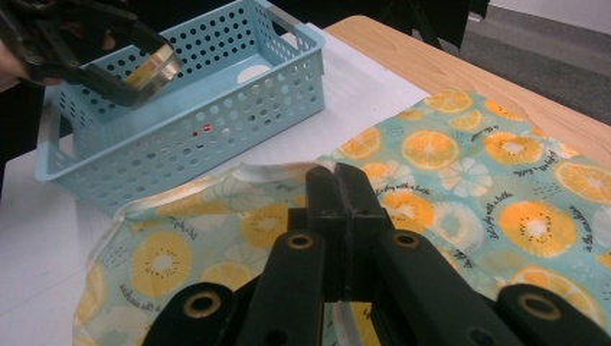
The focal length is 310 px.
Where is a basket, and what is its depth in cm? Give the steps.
Pixel: (144, 147)
Edge pixels: (38, 178), (315, 33)
Span in pixels = √((315 − 38)² + (178 − 33)²) = 313 px
Physical span ≈ 28.9 cm
Distance from the camera = focal length × physical span ÷ span in pixels = 310 × 28.9 ÷ 313 = 28.6 cm
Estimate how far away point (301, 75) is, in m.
0.321
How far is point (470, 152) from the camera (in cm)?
28.6
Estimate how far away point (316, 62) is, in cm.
32.1
